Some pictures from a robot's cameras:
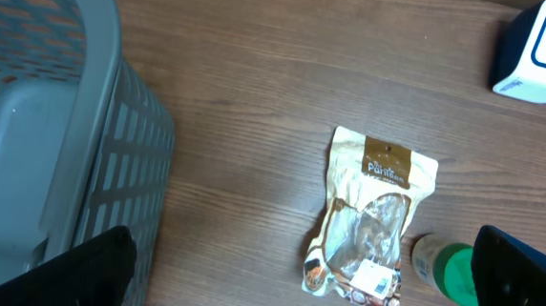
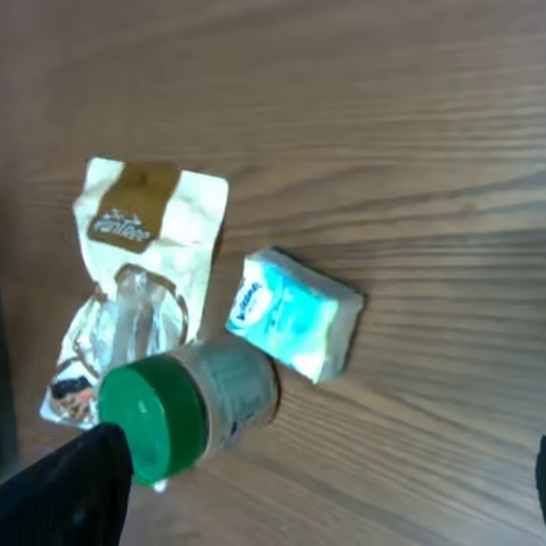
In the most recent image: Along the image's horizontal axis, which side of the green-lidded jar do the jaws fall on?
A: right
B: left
A
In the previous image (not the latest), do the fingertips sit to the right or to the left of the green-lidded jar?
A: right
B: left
B
